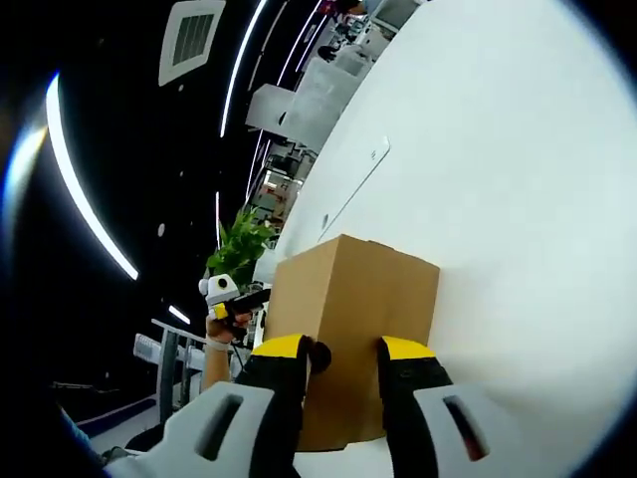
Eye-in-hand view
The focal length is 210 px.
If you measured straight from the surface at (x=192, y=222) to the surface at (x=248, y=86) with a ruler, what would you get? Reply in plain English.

Taking depth into account, the surface at (x=192, y=222) and the surface at (x=248, y=86) are 3.260 m apart.

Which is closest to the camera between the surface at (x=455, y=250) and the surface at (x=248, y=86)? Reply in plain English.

Looking at the surface at (x=455, y=250) and the surface at (x=248, y=86), the camera sits closer to the surface at (x=455, y=250).

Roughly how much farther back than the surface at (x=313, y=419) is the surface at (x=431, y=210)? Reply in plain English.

The surface at (x=431, y=210) is more remote from the camera than the surface at (x=313, y=419) by 0.094 m.

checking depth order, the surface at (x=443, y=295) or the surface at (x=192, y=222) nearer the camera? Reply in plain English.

Of the surface at (x=443, y=295) and the surface at (x=192, y=222), the lower depth value goes to the surface at (x=443, y=295).

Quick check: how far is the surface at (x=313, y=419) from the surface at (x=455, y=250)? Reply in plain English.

The estimated distance from the surface at (x=455, y=250) to the surface at (x=313, y=419) is 0.150 m.

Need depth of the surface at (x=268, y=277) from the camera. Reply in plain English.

The z-distance from the camera to the surface at (x=268, y=277) is 0.817 m.

